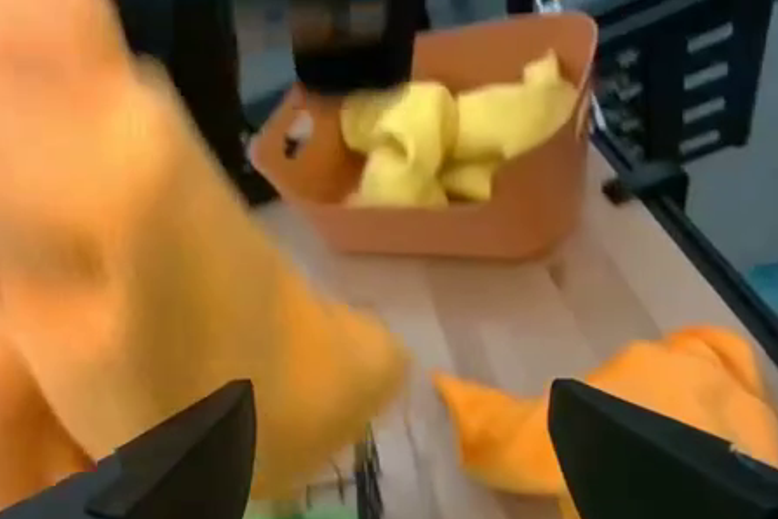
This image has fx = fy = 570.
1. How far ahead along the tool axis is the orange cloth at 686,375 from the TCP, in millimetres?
204 mm.
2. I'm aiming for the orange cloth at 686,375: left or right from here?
Right.
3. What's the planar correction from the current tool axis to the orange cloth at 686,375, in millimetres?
Right 186 mm and down 89 mm.
